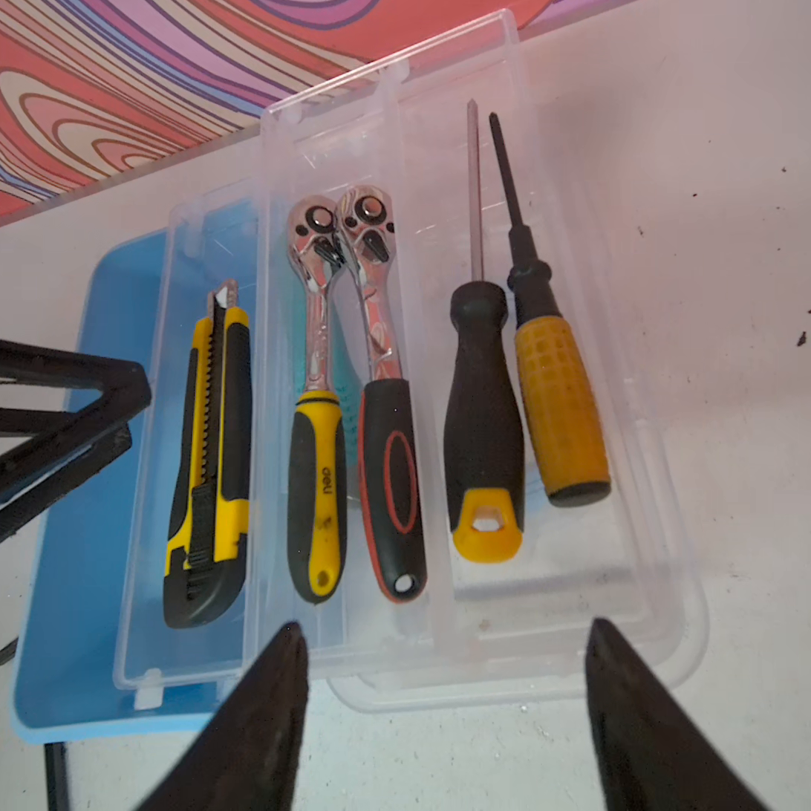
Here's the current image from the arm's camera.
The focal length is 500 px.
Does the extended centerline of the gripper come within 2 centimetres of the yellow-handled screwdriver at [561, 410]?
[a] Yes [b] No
[b] No
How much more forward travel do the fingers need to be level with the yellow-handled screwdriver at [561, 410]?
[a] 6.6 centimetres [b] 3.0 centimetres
[a] 6.6 centimetres
